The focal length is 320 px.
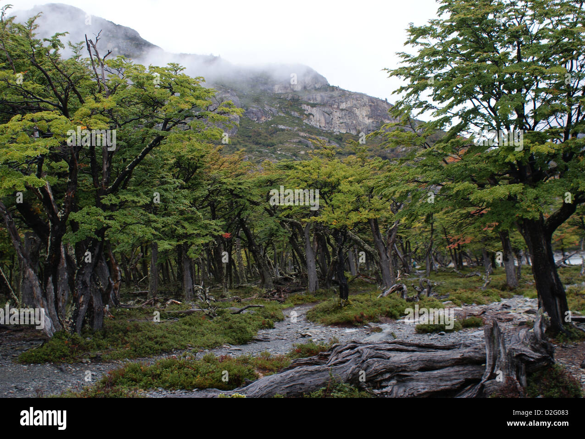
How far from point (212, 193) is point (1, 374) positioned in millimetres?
17284

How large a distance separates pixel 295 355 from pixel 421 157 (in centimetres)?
814

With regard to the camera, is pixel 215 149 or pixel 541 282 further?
pixel 215 149

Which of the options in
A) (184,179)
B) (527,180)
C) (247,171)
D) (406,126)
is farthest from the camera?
(247,171)

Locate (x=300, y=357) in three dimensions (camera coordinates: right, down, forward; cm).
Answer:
(24, 441, 1036)

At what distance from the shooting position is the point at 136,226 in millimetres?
12032

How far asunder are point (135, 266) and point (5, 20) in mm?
26465

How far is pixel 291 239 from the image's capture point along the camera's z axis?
99.3 ft

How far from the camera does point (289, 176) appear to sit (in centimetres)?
2477

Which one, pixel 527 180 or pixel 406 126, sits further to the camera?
pixel 406 126

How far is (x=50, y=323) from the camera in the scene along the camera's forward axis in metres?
11.3

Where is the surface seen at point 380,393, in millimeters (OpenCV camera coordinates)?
(1907, 3760, 7029)

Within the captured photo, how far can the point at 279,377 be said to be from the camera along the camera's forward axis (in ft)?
24.0

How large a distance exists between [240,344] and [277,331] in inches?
104

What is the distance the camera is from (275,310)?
2007 centimetres

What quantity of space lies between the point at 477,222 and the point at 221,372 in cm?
908

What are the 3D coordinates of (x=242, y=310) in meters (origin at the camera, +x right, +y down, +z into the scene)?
(-2.90, 5.30, 18.99)

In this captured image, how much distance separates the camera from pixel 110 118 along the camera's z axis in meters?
12.6

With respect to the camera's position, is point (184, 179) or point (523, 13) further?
point (184, 179)

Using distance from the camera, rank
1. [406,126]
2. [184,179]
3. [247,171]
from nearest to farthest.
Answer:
1. [406,126]
2. [184,179]
3. [247,171]

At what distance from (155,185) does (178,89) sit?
6020mm

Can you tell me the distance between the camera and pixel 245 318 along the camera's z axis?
16.7 m

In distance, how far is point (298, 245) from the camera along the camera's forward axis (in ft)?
112
